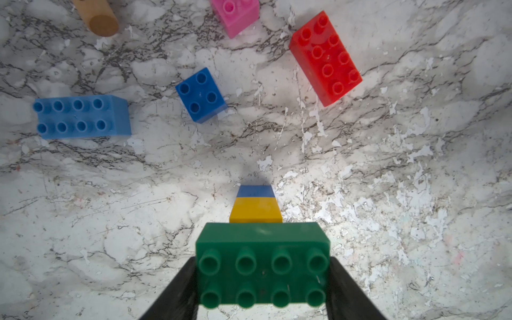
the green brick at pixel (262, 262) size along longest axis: 5.6 cm
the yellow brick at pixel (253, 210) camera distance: 12.2 cm
